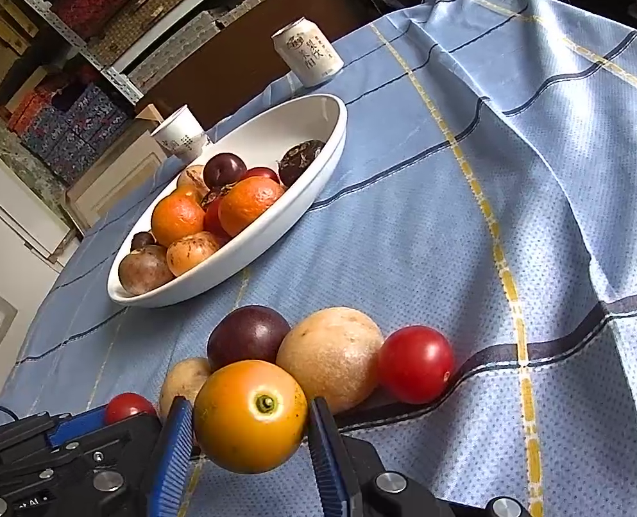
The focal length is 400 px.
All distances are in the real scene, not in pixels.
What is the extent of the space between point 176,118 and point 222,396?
0.522 meters

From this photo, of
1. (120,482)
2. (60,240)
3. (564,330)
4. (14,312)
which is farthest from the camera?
(60,240)

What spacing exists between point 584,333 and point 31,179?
195.8cm

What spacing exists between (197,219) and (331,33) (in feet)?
3.767

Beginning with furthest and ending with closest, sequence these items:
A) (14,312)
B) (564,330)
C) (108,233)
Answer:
(14,312)
(108,233)
(564,330)

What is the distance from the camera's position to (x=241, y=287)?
25.6 centimetres

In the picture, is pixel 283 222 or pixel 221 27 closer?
pixel 283 222

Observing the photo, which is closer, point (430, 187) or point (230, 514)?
point (230, 514)

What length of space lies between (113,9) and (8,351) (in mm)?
1315

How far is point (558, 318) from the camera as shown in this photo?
0.124 m

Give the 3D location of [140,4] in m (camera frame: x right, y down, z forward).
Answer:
(-0.559, -0.914, 1.070)

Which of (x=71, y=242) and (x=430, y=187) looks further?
(x=71, y=242)

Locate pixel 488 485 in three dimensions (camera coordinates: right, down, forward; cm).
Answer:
(5.5, 6.6, 9.8)

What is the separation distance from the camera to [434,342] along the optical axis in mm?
128

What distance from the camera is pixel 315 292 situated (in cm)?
21.4

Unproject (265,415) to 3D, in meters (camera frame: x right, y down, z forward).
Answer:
(-0.014, 0.044, 0.105)

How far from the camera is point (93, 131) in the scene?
56.97 inches

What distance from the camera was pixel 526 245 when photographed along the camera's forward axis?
14.2 cm

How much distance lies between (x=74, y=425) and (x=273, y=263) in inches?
6.34

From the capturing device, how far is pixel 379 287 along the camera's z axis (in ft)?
0.624

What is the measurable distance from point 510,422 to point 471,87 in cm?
21.8

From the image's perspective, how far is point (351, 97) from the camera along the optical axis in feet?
1.308

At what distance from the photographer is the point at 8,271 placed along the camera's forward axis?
4.038 feet
